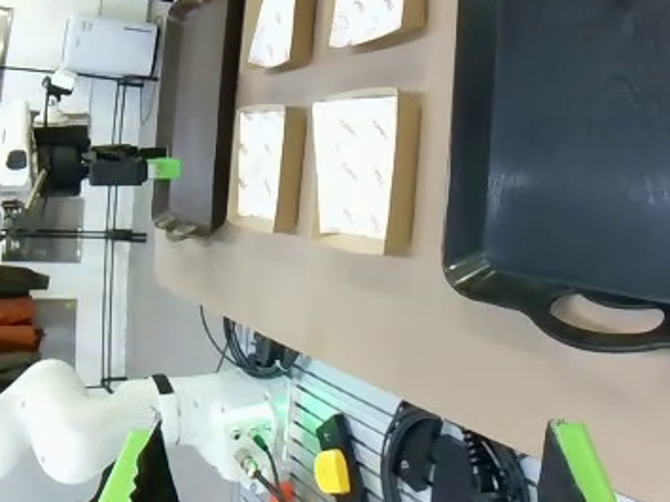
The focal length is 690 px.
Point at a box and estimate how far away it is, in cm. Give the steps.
Position in the image: (366, 129)
Edge pixels: (367, 91), (367, 252)
Size in the image = 252 − 91 = 161 px
Actual size ≈ 14.8 cm
Distance = focal length × actual size ÷ size in the image = 690 × 14.8 ÷ 161 = 63.4 cm
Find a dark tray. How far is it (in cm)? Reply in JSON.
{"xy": [644, 84], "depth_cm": 39.1}
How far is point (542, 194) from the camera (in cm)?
46.3
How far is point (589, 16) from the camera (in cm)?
42.5
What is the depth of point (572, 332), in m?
0.407
